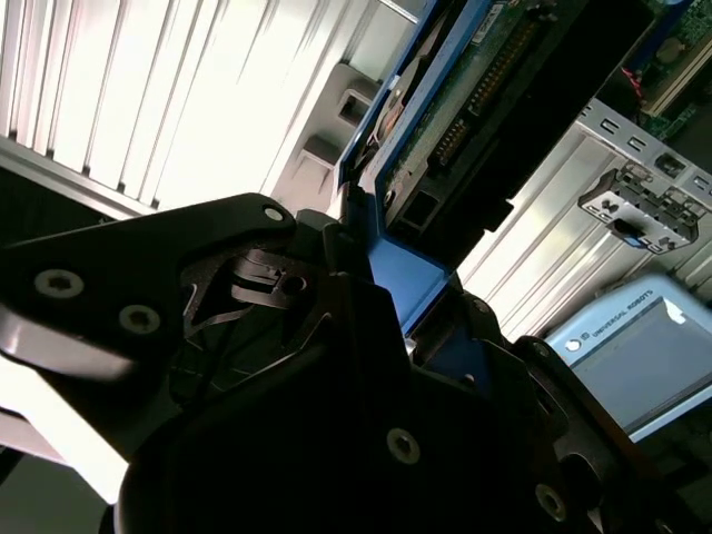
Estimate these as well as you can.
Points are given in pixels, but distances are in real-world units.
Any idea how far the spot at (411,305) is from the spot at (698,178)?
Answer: Just about 25.7 cm.
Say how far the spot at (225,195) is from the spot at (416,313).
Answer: Best guess: 40.0 cm.
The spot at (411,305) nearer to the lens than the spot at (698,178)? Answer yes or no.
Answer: yes
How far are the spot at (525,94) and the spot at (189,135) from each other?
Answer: Looks like 41.6 cm.
